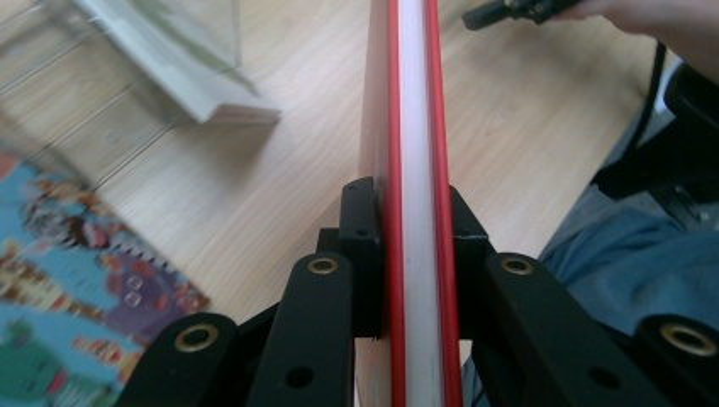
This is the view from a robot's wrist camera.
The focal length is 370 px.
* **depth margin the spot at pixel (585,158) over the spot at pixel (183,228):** 12 centimeters.
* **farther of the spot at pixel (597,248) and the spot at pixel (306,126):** The spot at pixel (597,248).
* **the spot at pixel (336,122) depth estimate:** 35 centimeters.
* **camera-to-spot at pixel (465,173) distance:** 38 centimeters.
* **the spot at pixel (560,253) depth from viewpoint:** 41 centimeters.
